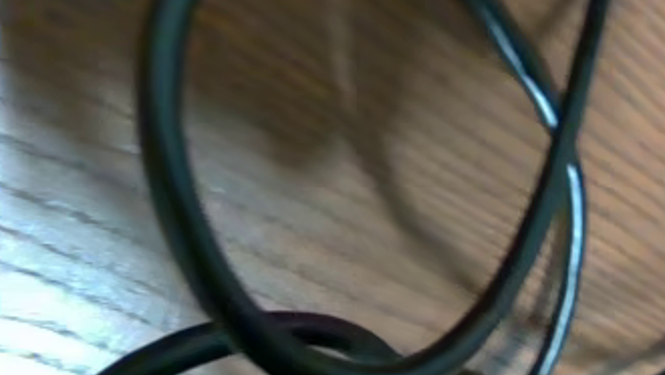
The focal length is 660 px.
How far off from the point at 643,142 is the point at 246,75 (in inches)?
3.57

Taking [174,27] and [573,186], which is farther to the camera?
[573,186]

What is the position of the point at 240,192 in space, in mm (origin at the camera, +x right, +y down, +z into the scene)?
(-16, 1, 118)

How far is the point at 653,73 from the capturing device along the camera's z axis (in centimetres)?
13.5

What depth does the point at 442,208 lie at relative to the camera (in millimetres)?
133

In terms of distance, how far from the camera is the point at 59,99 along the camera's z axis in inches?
4.02

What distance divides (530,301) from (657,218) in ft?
0.123

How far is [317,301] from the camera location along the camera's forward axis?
0.134 meters

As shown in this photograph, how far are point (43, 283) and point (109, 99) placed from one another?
0.035m

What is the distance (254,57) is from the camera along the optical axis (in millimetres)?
108

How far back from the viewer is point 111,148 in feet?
0.355

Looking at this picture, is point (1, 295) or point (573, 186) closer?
point (1, 295)

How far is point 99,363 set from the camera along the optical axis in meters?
0.125

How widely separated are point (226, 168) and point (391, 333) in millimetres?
55

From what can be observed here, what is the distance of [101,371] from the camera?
0.409 feet

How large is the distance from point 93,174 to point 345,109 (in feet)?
0.144

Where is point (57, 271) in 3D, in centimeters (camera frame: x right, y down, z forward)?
(-4.7, 1.4, 11.4)

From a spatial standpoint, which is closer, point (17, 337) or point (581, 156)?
point (17, 337)

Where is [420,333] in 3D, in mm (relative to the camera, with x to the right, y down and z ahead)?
(20, 33, 147)

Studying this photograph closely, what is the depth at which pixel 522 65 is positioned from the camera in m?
0.122
